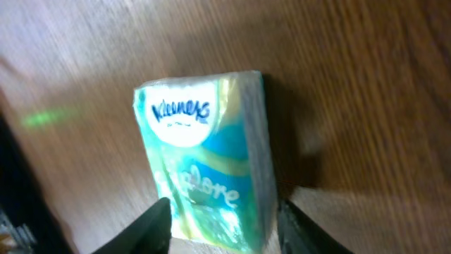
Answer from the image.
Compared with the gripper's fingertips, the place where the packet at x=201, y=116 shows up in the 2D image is higher.
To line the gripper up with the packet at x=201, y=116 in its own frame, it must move 4.2cm up.
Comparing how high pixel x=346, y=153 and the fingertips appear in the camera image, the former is higher.
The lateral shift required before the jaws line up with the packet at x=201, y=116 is 0.7cm left.
